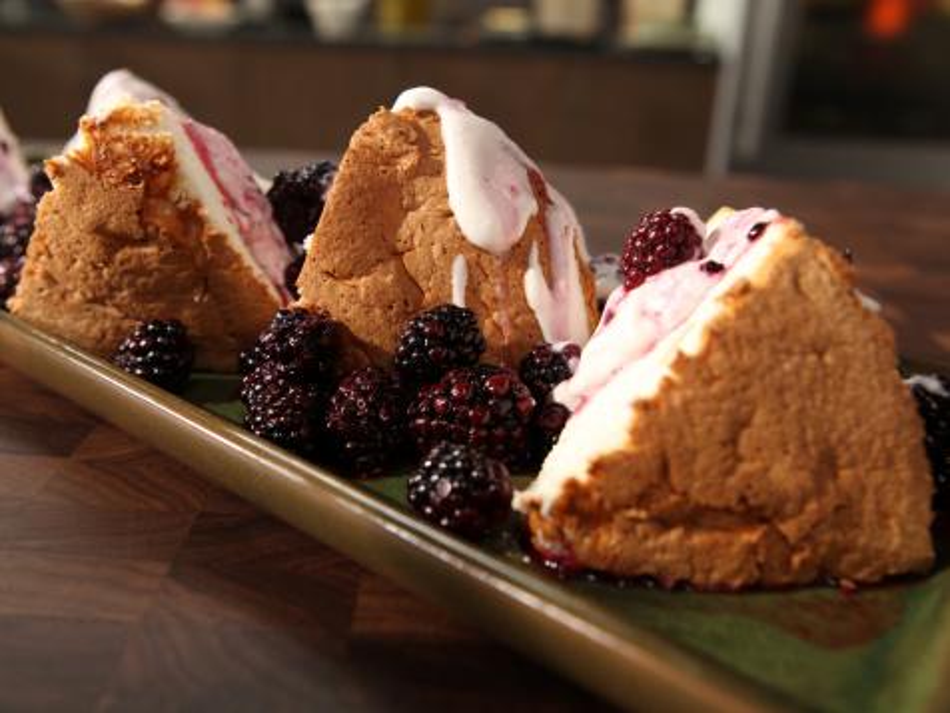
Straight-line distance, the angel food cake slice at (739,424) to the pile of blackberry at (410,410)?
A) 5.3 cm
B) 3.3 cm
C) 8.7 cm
C
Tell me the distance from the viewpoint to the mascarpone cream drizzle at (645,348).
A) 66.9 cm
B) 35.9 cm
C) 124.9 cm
B
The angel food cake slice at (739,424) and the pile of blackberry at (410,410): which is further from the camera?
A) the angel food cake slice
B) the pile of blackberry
B
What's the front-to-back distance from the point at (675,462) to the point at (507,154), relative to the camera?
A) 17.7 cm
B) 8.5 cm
B
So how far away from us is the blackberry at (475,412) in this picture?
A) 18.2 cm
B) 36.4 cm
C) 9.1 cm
B
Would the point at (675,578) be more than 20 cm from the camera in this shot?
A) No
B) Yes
B
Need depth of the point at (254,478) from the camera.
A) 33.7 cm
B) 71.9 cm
A
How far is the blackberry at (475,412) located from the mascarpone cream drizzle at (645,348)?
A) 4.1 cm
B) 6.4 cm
A
